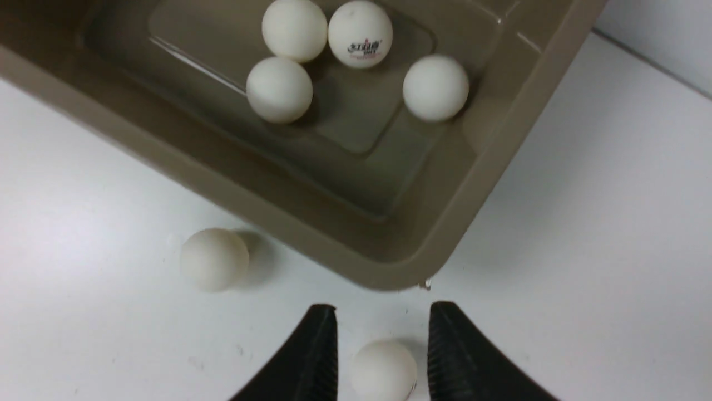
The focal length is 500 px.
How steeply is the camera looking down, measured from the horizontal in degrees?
86
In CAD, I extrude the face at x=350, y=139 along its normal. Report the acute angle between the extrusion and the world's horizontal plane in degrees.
89
